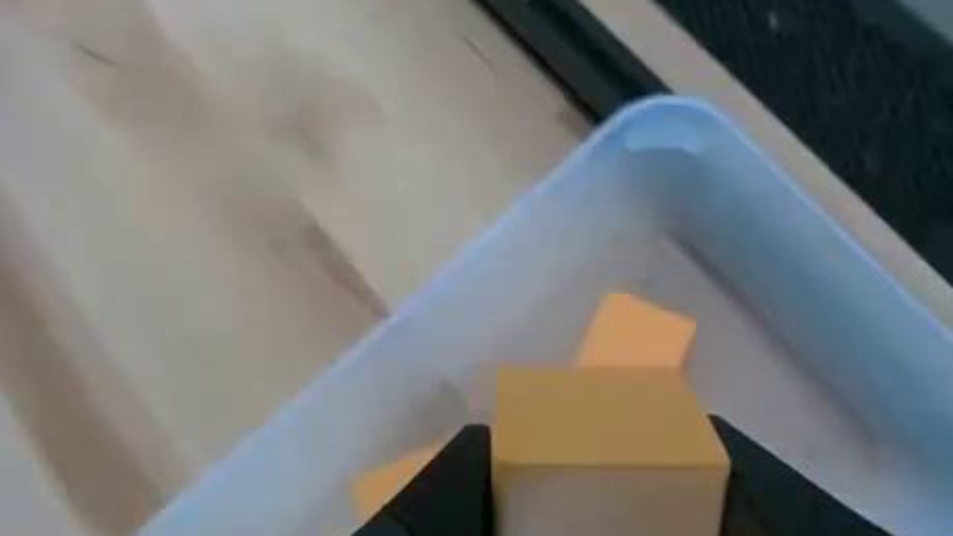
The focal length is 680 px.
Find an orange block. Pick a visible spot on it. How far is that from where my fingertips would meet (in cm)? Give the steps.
Where the fingertips would meet: at (568, 454), depth ≈ 10.9 cm
Orange block: at (637, 336), depth ≈ 20.3 cm
Forward = object depth − fingertip depth = 20.3 − 10.9 = 9.4 cm
Right of the fingertips ≈ 3.0 cm
Down from the fingertips ≈ -2.0 cm
Straight-line distance = √(forward² + right² + down²) = √(9.4² + 3.0² + (-2.0)²) = 10.1 cm
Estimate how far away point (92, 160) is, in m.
0.263
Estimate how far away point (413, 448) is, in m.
0.224
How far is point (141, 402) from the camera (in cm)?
24.2
